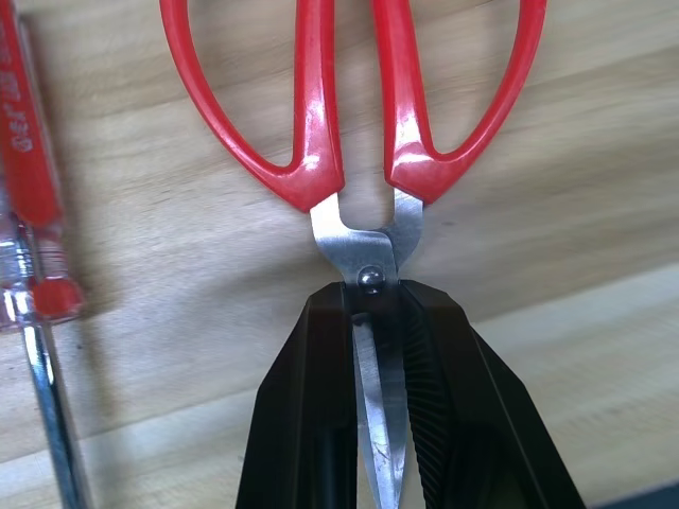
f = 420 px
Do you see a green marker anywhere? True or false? false
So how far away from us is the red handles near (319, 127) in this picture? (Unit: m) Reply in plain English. Maybe 0.095 m.
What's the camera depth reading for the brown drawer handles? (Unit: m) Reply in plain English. I can't spot any brown drawer handles.
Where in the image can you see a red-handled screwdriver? (27, 179)
